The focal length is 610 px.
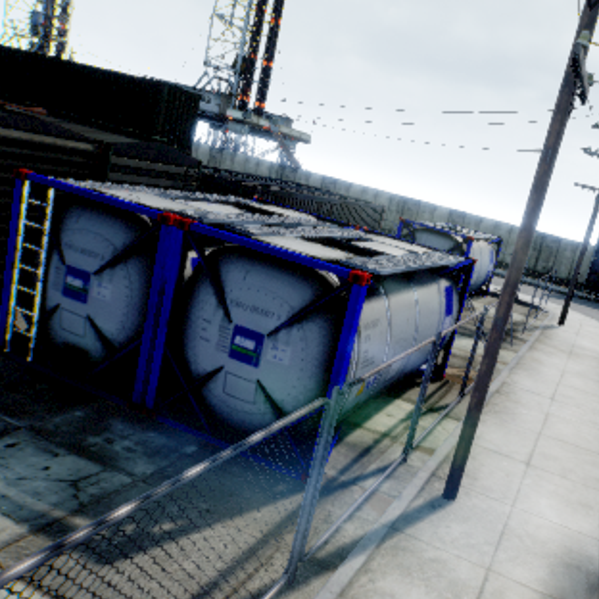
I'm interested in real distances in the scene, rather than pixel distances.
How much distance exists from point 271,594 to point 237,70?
2415 inches

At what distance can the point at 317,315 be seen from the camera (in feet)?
27.4

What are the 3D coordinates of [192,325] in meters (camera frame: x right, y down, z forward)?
(-1.48, 0.40, 9.28)

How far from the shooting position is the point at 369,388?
964 cm

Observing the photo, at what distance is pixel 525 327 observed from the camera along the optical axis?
21671 mm

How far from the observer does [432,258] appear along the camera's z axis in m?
12.2

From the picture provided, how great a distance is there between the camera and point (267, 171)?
52894mm

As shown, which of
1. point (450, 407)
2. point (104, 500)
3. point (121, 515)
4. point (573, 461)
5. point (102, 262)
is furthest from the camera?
point (450, 407)

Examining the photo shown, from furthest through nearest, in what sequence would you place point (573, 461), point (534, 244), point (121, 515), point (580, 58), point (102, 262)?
point (534, 244), point (573, 461), point (102, 262), point (580, 58), point (121, 515)

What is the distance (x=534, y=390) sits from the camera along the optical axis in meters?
15.1

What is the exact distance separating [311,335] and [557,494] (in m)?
5.02

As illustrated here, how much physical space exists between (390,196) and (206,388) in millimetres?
40686

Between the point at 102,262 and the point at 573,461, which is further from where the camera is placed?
the point at 573,461

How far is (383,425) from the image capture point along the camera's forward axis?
36.1ft

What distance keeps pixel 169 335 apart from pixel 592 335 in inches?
849

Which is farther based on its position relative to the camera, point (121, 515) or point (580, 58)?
point (580, 58)

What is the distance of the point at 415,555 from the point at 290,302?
3633 mm

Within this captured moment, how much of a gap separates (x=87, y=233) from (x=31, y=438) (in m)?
3.17

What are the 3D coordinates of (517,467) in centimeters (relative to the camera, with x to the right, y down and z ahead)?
(384, 298, 1026)

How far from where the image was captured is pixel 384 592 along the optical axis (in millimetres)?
6497

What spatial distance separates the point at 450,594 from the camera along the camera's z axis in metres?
6.62

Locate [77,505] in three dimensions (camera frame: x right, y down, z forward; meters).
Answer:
(-2.39, 2.30, 7.22)

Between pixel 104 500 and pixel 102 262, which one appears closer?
pixel 104 500
